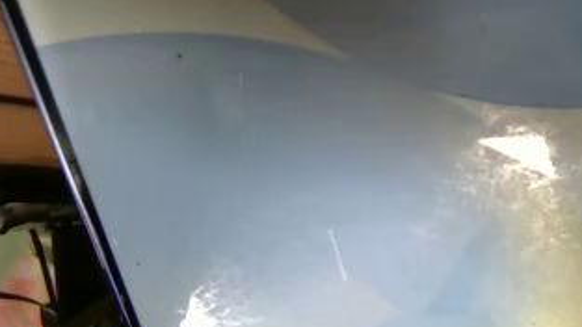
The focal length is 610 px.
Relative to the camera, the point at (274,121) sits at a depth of 6.7 centimeters.
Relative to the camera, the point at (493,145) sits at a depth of 6.4 centimeters.
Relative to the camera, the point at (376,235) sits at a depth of 7.5 centimeters.
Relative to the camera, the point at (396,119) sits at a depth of 6.4 centimeters.
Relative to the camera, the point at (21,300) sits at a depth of 51.1 centimeters.
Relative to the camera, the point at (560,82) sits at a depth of 5.7 centimeters.
